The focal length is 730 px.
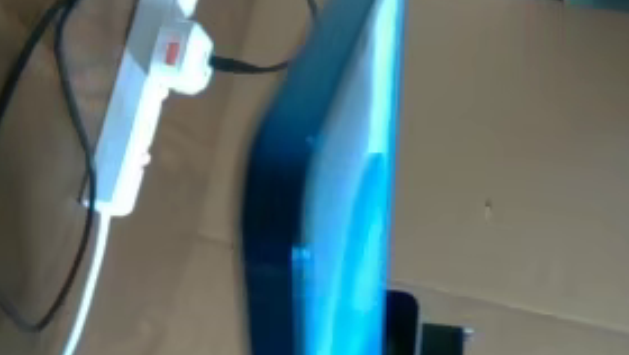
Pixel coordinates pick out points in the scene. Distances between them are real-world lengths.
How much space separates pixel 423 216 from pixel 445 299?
108mm

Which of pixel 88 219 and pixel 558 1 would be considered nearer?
pixel 88 219

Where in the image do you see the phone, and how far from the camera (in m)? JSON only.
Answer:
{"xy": [322, 216], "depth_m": 0.089}

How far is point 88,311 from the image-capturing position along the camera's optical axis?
60.7 centimetres

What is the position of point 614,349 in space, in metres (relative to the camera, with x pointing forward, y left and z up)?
(0.910, -0.368, -0.210)

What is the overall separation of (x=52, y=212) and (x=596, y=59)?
2.444 ft

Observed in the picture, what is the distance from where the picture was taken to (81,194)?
0.53 m

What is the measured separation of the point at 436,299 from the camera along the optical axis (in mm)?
935

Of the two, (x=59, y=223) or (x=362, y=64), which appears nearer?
(x=362, y=64)

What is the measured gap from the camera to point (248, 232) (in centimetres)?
8.2

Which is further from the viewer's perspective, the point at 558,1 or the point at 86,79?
the point at 558,1

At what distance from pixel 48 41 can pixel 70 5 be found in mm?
27

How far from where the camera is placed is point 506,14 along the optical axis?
3.190 feet

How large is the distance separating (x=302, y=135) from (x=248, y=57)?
90.8cm

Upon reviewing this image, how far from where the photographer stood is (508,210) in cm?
94.2

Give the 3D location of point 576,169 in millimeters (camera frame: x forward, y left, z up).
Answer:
(942, -337, 11)

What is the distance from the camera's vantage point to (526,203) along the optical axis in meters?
0.94

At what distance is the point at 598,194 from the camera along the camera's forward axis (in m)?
0.94
